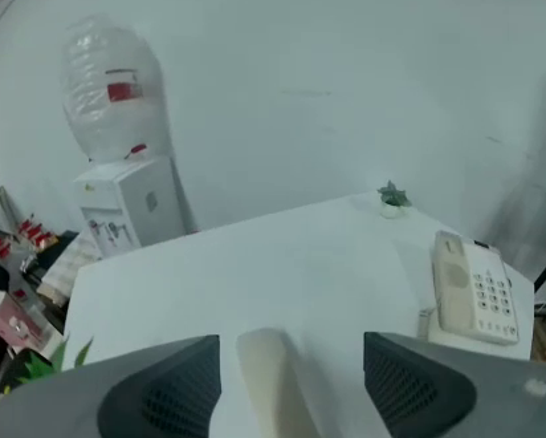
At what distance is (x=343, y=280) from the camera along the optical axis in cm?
30.5

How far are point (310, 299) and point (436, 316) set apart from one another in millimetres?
200

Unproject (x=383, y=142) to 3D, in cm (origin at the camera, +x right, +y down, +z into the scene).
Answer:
(36.6, -26.5, 59.8)

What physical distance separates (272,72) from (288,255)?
56.3 centimetres

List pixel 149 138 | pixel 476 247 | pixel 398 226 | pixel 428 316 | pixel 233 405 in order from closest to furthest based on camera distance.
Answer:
pixel 233 405 → pixel 428 316 → pixel 476 247 → pixel 398 226 → pixel 149 138

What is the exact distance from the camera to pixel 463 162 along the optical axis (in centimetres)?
55.3

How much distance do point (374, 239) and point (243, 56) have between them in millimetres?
658

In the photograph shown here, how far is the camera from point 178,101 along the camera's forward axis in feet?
2.102

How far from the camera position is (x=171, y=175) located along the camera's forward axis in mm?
767

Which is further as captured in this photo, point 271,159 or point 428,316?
point 271,159

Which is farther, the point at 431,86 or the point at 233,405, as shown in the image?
the point at 431,86

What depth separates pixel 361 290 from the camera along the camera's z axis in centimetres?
28.7

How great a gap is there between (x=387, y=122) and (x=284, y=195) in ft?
1.458

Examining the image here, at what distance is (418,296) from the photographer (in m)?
0.265

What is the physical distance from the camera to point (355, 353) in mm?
199

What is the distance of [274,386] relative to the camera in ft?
0.533

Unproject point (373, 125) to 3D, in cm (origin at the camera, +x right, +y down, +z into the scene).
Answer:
(31.9, -31.2, 57.9)

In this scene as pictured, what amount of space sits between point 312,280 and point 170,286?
22.8cm

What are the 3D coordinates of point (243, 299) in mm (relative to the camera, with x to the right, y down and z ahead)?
(-45, 116, 276)

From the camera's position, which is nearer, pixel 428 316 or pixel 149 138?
pixel 428 316

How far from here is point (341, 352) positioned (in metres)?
0.202

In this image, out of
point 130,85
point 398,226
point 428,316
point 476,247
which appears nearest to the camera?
point 428,316

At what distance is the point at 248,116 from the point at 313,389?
2.349 feet
